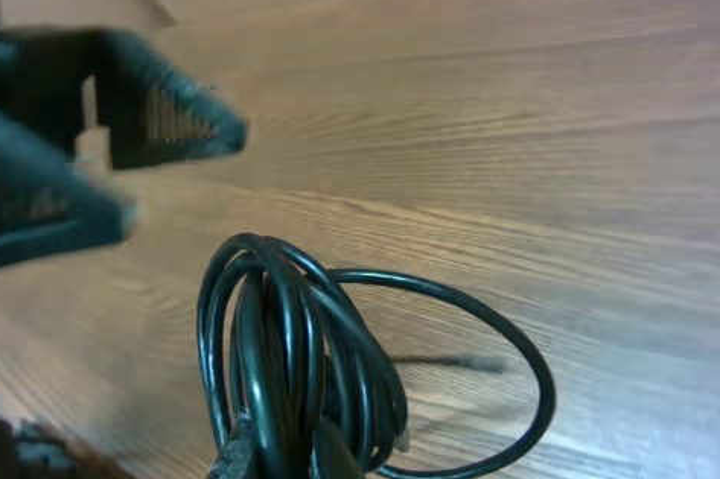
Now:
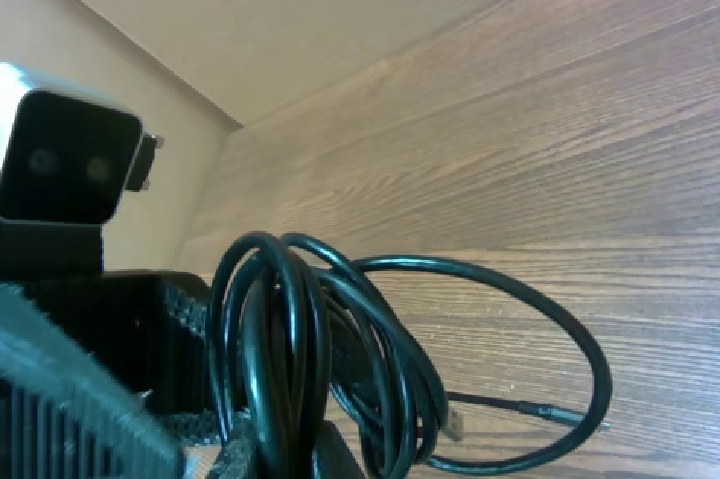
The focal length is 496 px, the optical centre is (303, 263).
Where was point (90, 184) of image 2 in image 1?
moved
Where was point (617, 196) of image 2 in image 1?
[524, 182]
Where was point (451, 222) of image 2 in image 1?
[368, 172]
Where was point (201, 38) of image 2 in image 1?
out of view
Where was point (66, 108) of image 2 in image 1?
moved
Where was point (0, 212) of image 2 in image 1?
moved
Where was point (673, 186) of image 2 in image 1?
[574, 184]
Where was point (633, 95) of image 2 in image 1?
[563, 93]
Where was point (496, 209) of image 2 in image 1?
[414, 169]
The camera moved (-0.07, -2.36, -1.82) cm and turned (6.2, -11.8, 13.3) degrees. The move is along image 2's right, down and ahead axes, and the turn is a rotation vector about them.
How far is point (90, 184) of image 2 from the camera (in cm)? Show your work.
Same point in image 1: it moved, so can't triangulate
Depth ≈ 16.4 cm
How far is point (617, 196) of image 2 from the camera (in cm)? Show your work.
Same point in image 1: (524, 182)
Lens distortion: small
Without the rotation = (524, 182) rotated by (-6.2, 11.8, -13.3) degrees = (632, 164)
Shift in y = 164 - 196 = -32 px
Pixels from centre = 164 - 263 = -99 px
Depth = (focal length × move down - pixels from centre × move ahead) / shift = (496 × (-2.36) - (-99) × (-1.82)) / (-32) = (-1170.56 - 180.18) / (-32) = -1350.74 / (-32) = 42.2 cm
